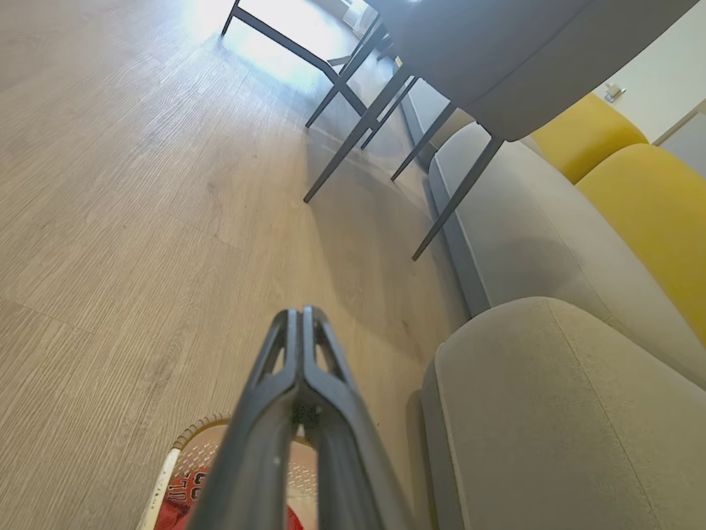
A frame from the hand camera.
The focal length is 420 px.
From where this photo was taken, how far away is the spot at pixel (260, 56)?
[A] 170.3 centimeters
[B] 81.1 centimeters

[A] 170.3 centimeters

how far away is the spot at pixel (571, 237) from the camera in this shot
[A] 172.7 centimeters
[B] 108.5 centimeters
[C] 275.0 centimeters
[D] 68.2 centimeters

[B] 108.5 centimeters

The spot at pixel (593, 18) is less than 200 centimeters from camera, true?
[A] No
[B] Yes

[B] Yes

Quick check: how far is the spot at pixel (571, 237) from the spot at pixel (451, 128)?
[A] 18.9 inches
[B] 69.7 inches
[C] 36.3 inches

[C] 36.3 inches

